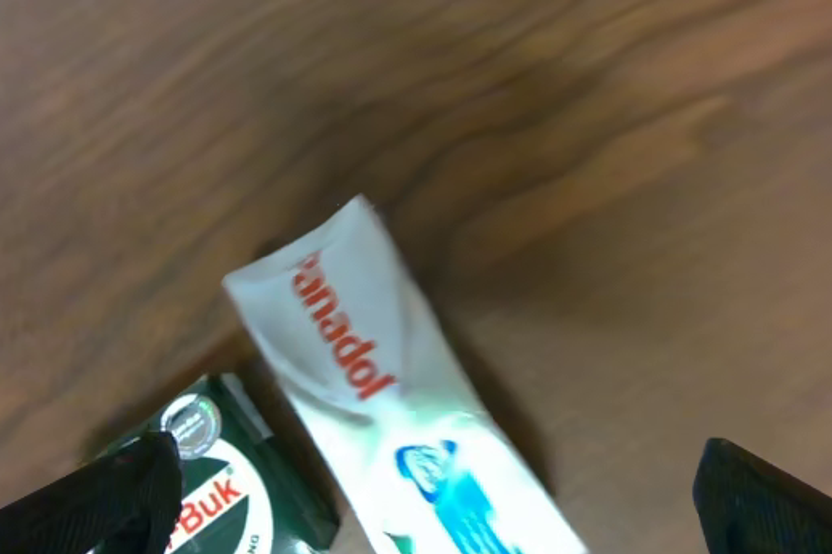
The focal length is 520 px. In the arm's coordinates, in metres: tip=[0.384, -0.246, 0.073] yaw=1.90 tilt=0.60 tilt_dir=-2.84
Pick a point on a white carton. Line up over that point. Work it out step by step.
White carton: pixel (368, 418)
Where the gripper would land: (434, 445)
Error right in the picture ≈ -0.019 m
Error up in the picture ≈ 0.007 m
Picture right, in the arm's axes = (cos(yaw), sin(yaw)) = (cos(1.90), sin(1.90)) = (-0.323, 0.946)
Picture up, in the arm's axes = (-sin(yaw), cos(yaw)) = (-0.946, -0.323)
Move = error right · picture right + error up · picture up = -0.019 · (-0.323, 0.946) + 0.007 · (-0.946, -0.323) = (0.000, -0.020) m
Target = tip + move = (0.384, -0.246) + (0.000, -0.020) = (0.384, -0.266) m
Distance to move = √(0.000² + (-0.020)²) = 0.02000 m
Lined up already (within 0.02 m)? 0.02000 ≥ 0.02, so no
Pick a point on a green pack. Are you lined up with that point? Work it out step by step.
Green pack: pixel (233, 498)
Where the gripper would land: (434, 445)
Error right in the picture ≈ -0.056 m
Error up in the picture ≈ -0.016 m
Picture right, in the arm's axes = (cos(yaw), sin(yaw)) = (cos(1.90), sin(1.90)) = (-0.323, 0.946)
Picture up, in the arm's axes = (-sin(yaw), cos(yaw)) = (-0.946, -0.323)
Move = error right · picture right + error up · picture up = -0.056 · (-0.323, 0.946) + (-0.016) · (-0.946, -0.323) = (0.033, -0.048) m
Target = tip + move = (0.384, -0.246) + (0.033, -0.048) = (0.417, -0.294) m
Distance to move = √(0.033² + (-0.048)²) = 0.058 m
Lined up (within 0.02 m)? 0.058 ≥ 0.02, so no
